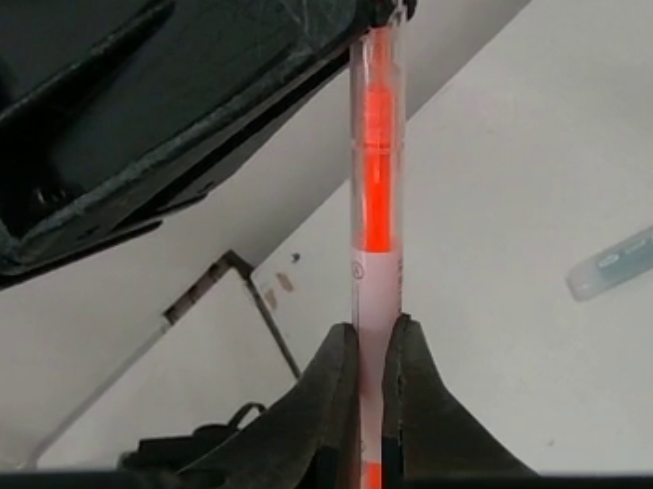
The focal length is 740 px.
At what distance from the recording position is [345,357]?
120 millimetres

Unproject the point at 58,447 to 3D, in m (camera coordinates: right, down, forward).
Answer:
(-0.255, 0.195, 0.733)

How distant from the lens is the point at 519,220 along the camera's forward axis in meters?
0.522

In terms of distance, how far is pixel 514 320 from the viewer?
480 mm

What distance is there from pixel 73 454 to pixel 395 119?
2.198ft

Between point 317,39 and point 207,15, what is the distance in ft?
0.068

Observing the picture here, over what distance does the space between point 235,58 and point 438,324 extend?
414 millimetres

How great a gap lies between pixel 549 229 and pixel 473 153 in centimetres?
11.5

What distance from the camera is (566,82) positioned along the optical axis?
1.850ft

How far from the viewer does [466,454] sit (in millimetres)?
80

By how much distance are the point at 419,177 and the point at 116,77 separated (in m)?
0.493

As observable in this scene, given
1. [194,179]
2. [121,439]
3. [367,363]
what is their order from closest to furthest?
[367,363] → [194,179] → [121,439]

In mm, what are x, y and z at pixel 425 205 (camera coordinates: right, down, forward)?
(80, -32, 592)

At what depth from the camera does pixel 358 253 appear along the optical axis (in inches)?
5.52

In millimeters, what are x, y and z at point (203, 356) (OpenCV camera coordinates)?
(-107, 99, 667)

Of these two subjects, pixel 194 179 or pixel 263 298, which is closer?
pixel 194 179

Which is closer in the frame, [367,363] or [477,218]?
[367,363]

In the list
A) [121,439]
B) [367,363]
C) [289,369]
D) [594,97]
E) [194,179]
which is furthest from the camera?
[121,439]

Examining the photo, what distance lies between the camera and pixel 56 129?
145 mm

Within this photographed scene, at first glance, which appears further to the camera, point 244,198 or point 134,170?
point 244,198

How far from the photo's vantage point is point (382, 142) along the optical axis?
0.133 metres

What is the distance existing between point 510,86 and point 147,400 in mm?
424

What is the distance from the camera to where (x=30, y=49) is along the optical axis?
143mm
